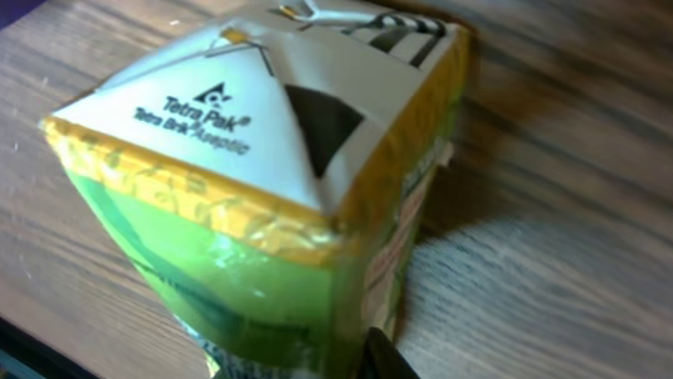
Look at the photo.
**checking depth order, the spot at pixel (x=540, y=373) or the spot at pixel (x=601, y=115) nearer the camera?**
spot at pixel (x=601, y=115)

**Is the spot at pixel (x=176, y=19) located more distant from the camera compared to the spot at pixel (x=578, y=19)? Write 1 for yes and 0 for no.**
1

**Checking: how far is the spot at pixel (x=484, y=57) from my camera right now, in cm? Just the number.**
7.4

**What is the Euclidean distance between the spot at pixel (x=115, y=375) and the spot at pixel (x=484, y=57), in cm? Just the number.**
32.9

